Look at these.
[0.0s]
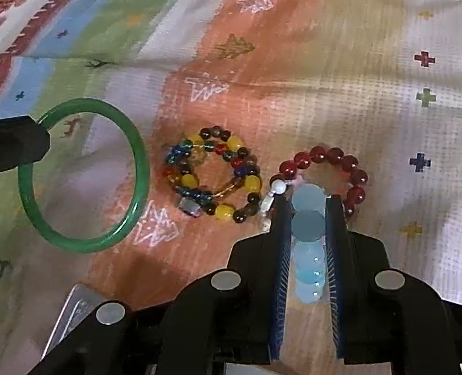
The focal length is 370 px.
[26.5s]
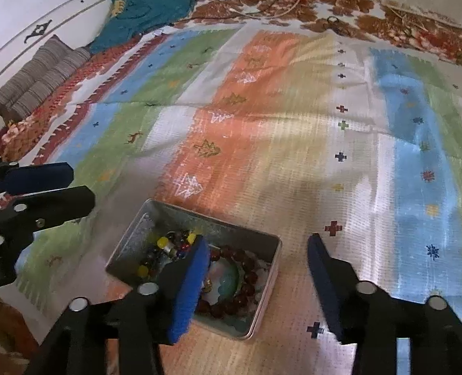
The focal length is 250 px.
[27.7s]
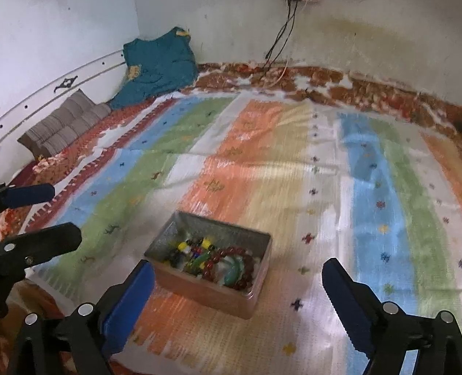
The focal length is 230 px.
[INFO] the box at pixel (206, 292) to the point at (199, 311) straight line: 46 millimeters
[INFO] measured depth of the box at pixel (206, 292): 230 millimeters
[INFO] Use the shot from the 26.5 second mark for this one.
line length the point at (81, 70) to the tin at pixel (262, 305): 870 millimeters
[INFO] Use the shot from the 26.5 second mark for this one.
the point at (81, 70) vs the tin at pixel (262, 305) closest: the tin at pixel (262, 305)
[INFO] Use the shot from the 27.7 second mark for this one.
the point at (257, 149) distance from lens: 528 millimeters
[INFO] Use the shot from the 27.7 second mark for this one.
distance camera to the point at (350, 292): 77 millimeters
